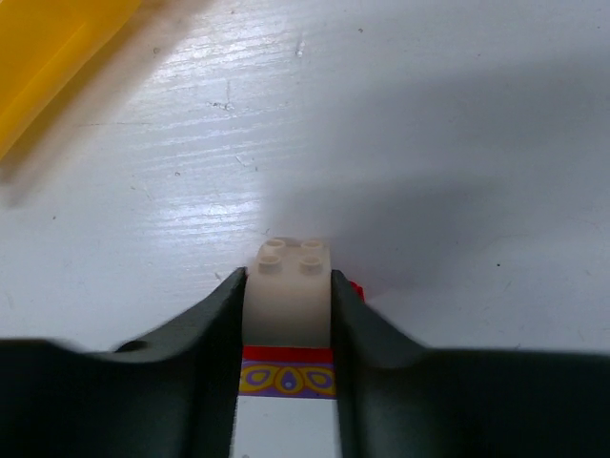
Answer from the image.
the depth at pixel (414, 152) in cm? 15.1 cm.
Which one is farther, camera-wise: pixel (523, 305) or pixel (431, 370)? Pixel (523, 305).
What's the depth of pixel (311, 342) in this frame in cm? 13.3 cm.
